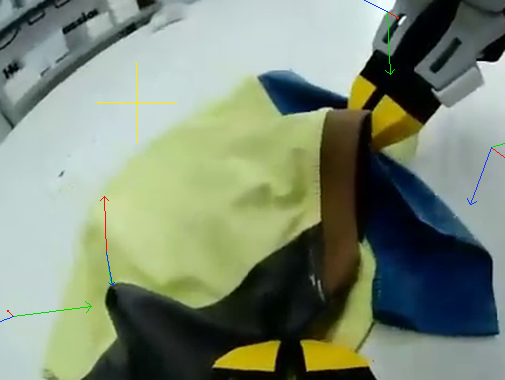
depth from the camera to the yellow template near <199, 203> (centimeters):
16.9
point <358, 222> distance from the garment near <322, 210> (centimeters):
2.1
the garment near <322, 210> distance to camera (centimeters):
14.1
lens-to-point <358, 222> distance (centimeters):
14.0
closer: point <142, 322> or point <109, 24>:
point <142, 322>
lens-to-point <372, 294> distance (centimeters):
12.8
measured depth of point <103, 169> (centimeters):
27.2
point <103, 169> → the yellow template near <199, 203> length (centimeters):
17.0
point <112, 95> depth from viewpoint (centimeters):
41.8
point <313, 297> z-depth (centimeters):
12.1
